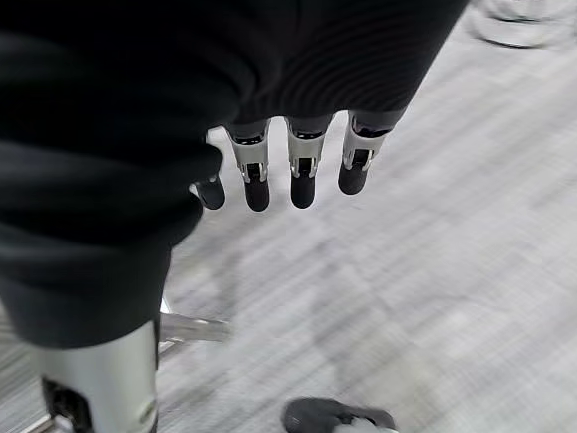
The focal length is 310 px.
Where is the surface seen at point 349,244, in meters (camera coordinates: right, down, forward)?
(0.117, 0.055, 0.612)

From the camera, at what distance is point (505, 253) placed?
579 millimetres

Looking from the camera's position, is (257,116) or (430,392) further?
(430,392)

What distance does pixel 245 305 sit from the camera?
1.970ft

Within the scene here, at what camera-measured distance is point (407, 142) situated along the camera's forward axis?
66.8cm

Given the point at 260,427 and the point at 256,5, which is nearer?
the point at 256,5

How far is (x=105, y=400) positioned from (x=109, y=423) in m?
0.01

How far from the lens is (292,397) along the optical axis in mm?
543

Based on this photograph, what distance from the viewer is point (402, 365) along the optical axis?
21.27 inches

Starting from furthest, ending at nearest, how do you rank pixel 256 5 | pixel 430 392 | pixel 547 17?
pixel 547 17 > pixel 430 392 > pixel 256 5

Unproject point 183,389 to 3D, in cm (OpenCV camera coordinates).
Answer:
(-19.9, 32.9, 56.7)

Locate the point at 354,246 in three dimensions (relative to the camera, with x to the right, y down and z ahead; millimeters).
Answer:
(126, 59, 610)

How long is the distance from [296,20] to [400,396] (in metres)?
0.61

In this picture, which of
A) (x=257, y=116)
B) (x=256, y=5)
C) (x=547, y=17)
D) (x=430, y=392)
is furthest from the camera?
(x=547, y=17)

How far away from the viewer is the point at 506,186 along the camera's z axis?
0.62 m

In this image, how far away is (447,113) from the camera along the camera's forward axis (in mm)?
683

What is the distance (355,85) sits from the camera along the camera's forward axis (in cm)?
6.7

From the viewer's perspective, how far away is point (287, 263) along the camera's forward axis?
2.018 ft

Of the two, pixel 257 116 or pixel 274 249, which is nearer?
pixel 257 116

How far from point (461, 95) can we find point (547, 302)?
427 mm

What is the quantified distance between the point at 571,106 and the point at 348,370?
67.2 cm

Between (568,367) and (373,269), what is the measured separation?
337mm

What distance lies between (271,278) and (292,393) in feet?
0.69
